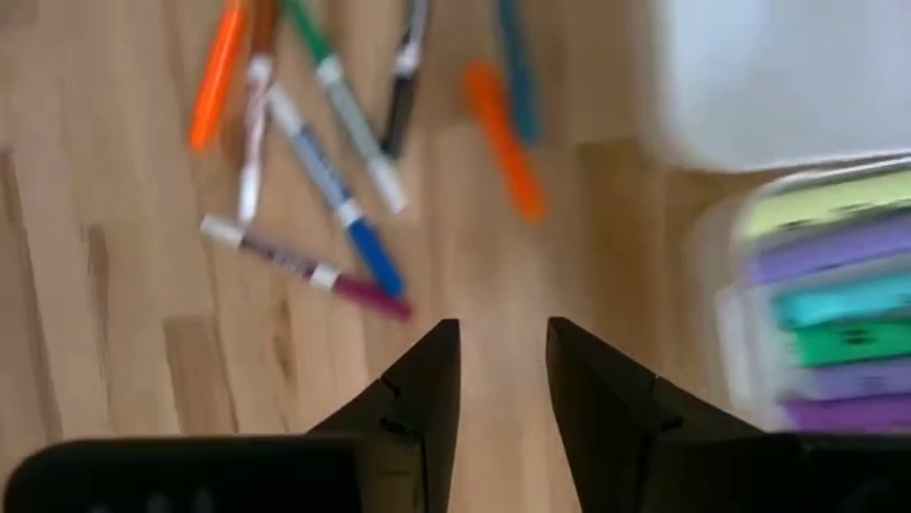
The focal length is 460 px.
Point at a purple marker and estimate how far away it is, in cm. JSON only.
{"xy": [871, 241], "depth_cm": 21.1}
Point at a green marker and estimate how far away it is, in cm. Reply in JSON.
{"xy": [330, 71], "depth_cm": 25.4}
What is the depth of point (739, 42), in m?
0.227
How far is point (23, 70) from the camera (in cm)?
28.9
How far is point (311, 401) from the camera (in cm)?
28.0
